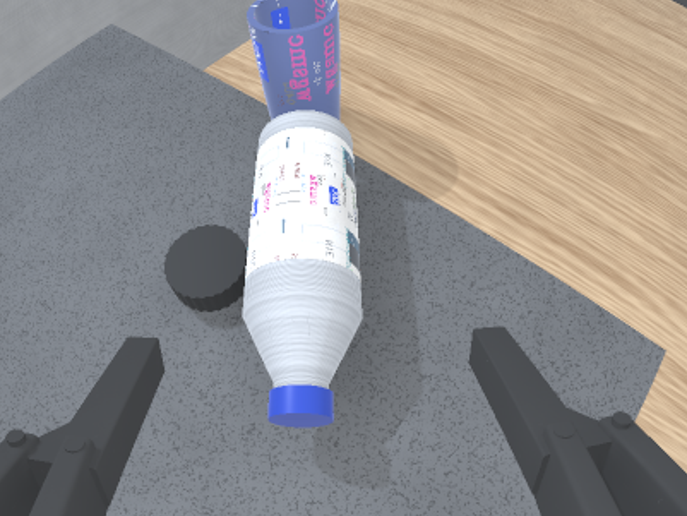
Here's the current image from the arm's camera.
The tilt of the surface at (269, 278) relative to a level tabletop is 26 degrees.
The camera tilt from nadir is 32 degrees.
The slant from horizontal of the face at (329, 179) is 33 degrees.
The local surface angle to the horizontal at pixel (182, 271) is 0 degrees.
